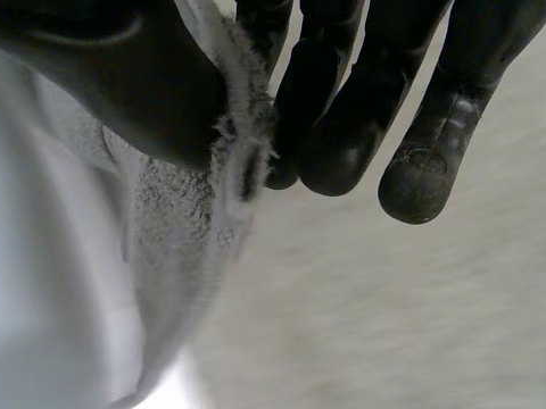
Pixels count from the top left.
Of the surface at (14, 325) and the surface at (367, 238), the camera is farther from the surface at (367, 238).
The camera is separated from the surface at (320, 258) by 21.5 in.
The camera sees the surface at (209, 362) at a depth of 22.4 in.
